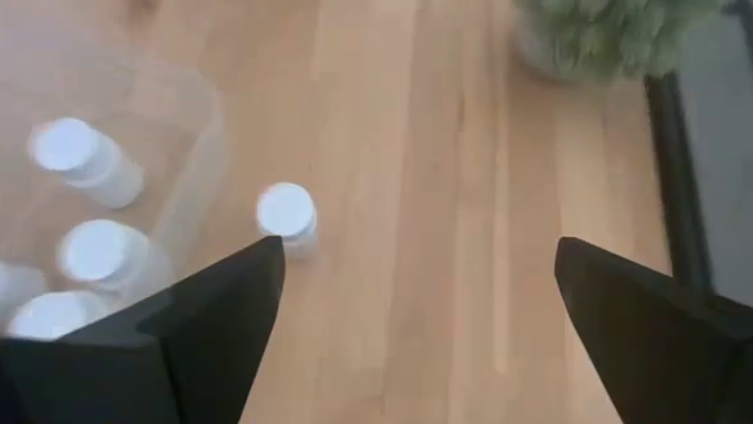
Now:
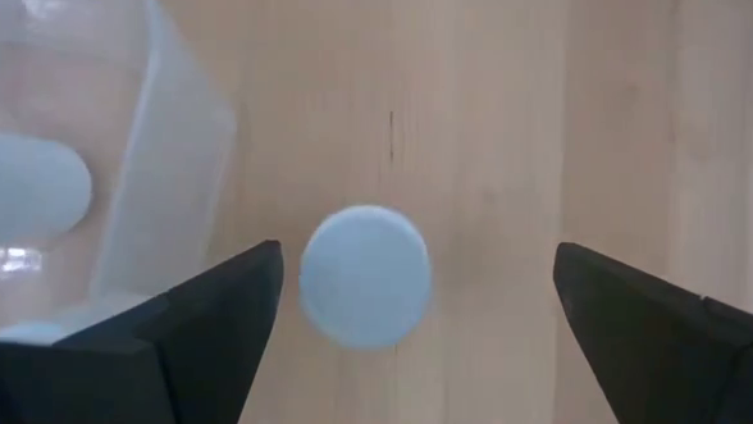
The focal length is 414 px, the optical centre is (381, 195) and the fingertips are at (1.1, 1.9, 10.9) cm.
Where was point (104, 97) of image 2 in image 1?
[164, 143]
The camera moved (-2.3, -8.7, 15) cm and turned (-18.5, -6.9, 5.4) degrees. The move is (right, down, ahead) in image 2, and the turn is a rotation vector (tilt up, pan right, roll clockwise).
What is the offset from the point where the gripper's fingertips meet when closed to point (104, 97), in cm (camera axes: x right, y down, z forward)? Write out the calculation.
Same point in image 1: (164, 143)
Lens distortion: small
Corrected for the turn = (164, 143) rotated by (18.5, 6.9, -5.4) degrees = (198, 24)
Parallax in x = 198 − 104 = 94 px
Pixels from centre = 198 − 381 = -183 px
Depth = (focal length × move right − pixels from centre × move ahead) / parallax = (414 × (-2.3) − (-183) × 15) / 94 = (-952.2 − (-2745)) / 94 = 1792.8 / 94 = 19.1 cm
Right of the camera ≈ -13.0 cm
Down from the camera ≈ -4.5 cm
Offset = (right, down, depth) − fingertips = (-13.0, -4.5, 19.1) − (1.1, 1.9, 10.9) = (-14.1, -6.4, 8.2) cm
Between the fingers? no
